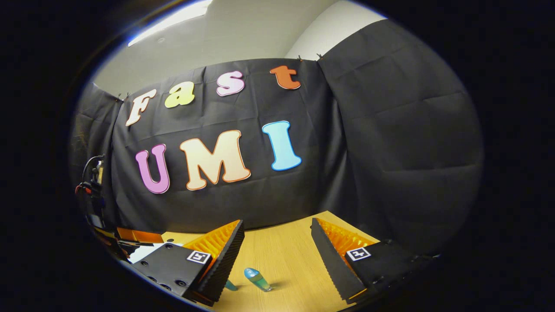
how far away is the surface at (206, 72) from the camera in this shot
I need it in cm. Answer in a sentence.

From where the picture was taken, the surface at (206, 72) is about 74.5 cm away.

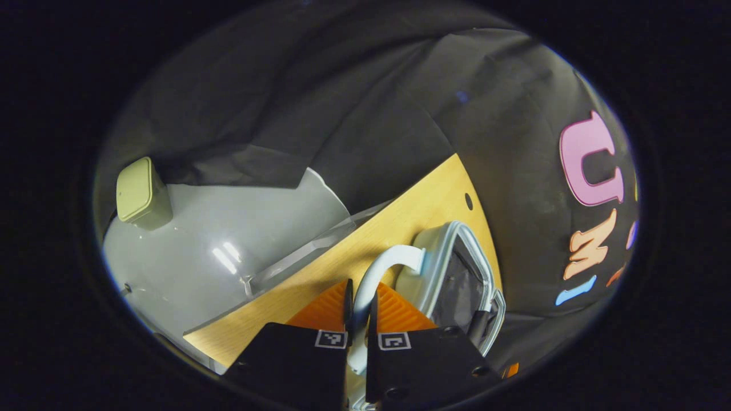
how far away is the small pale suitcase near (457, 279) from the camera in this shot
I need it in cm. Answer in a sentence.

From where the picture was taken, the small pale suitcase near (457, 279) is about 21.8 cm away.

